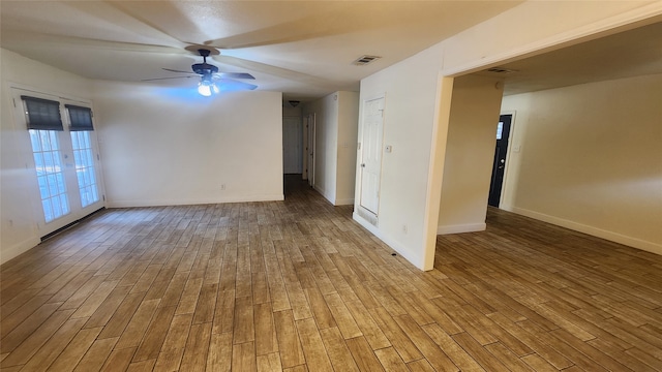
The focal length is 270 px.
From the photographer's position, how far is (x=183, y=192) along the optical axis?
18.9 feet

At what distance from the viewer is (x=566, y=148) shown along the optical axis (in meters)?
4.72

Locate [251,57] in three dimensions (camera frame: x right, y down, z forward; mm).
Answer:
(-916, -1490, 3170)

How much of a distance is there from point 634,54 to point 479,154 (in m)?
1.87

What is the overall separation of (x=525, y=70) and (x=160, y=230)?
18.5ft

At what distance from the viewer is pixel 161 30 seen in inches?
95.9

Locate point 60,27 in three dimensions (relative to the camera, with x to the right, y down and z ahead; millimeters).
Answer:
(-2374, -1394, 2404)

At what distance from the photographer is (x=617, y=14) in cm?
145

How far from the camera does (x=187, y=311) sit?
7.76ft

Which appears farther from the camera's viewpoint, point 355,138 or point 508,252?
point 355,138

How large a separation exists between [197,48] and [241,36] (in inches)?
23.8

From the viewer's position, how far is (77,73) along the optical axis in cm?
442

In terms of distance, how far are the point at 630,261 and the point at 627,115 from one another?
2144mm

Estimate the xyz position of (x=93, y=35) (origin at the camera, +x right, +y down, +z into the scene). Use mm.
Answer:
(-2226, -1411, 2568)

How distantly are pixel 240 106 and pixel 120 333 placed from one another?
4610 mm

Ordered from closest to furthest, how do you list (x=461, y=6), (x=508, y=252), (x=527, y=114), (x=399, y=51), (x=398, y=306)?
(x=461, y=6) < (x=398, y=306) < (x=399, y=51) < (x=508, y=252) < (x=527, y=114)

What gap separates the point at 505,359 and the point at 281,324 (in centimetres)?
164

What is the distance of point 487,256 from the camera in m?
3.52

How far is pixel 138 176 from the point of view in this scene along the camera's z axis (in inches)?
214

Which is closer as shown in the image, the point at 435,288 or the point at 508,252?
the point at 435,288

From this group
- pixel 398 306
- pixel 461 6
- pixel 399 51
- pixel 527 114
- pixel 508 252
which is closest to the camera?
pixel 461 6

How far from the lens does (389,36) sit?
2.57m

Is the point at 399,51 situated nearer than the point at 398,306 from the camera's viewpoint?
No
